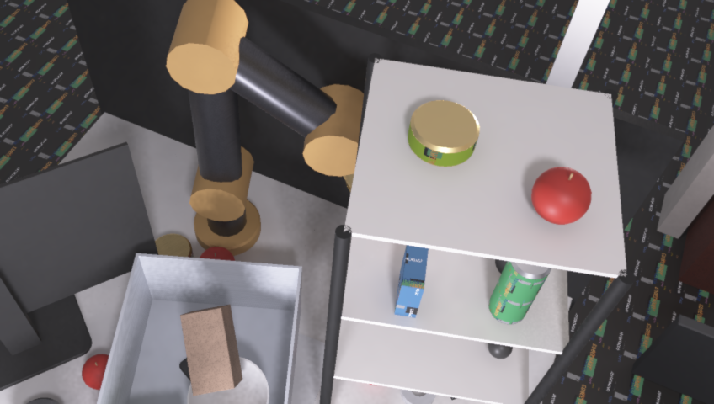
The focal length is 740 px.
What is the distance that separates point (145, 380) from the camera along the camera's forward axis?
4.483 ft

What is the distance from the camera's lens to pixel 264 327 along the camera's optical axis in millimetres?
1445

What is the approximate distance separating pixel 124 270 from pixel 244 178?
285mm

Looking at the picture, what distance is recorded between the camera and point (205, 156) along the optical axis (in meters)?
1.317

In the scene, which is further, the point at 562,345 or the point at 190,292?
the point at 190,292

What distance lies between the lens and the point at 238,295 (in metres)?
1.429

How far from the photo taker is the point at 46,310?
1425 millimetres

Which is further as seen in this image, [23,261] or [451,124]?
[23,261]

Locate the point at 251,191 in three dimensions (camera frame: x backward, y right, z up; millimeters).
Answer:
(-1637, -235, 23)

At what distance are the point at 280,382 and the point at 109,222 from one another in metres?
0.432

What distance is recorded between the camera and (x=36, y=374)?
4.446ft

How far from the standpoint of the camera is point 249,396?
126.9cm

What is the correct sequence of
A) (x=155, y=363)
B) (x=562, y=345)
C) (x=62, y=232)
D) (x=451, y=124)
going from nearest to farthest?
(x=451, y=124) < (x=562, y=345) < (x=62, y=232) < (x=155, y=363)

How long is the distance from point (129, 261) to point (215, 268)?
0.169 meters

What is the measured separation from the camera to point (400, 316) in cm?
101.1

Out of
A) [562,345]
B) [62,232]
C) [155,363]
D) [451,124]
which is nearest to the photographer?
[451,124]

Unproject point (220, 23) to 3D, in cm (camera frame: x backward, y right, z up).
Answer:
(-110.6, -20.5, 26.7)

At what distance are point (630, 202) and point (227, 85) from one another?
2.306 feet

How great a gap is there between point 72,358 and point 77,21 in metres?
0.678

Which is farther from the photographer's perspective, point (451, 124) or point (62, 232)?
point (62, 232)

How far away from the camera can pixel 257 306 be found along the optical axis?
146.5cm

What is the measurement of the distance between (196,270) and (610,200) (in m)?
0.774

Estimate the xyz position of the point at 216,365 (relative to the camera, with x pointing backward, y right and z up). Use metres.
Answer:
(-1.175, -0.224, -0.261)
